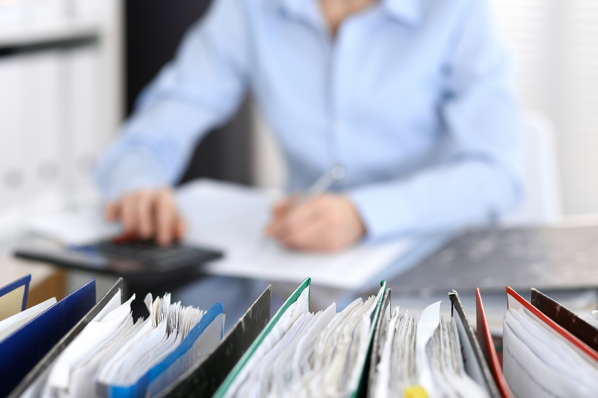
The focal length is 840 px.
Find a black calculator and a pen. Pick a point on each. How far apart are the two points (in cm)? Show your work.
Black calculator: at (123, 258), depth ≈ 78.5 cm
Pen: at (321, 184), depth ≈ 99.4 cm
Difference in the image plane ≈ 20.3 cm
Depth difference = 99.4 − 78.5 = 20.9 cm
Straight-line distance = √(difference in the image plane² + depth difference²) = √(20.3² + 20.9²) = 29.1 cm
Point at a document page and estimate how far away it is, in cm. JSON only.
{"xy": [262, 253], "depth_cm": 82.9}
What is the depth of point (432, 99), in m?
1.037
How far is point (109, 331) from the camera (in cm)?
48.2
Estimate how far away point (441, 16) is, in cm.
98.3
